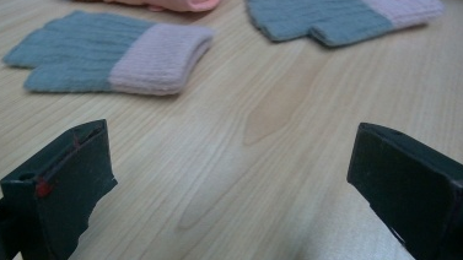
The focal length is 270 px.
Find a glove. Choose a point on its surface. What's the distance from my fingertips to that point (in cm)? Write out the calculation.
Where the fingertips would meet: at (227, 141), depth ≈ 11.4 cm
Glove: at (343, 14), depth ≈ 23.3 cm
Forward = object depth - fingertip depth = 23.3 - 11.4 = 11.9 cm
Right of the fingertips ≈ 11.2 cm
Down from the fingertips ≈ -10.5 cm
Straight-line distance = sqrt(forward^2 + right^2 + down^2) = sqrt(11.9^2 + 11.2^2 + (-10.5)^2) = 19.4 cm
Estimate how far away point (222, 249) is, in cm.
11.4
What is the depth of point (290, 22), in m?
0.233
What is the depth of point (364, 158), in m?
0.084
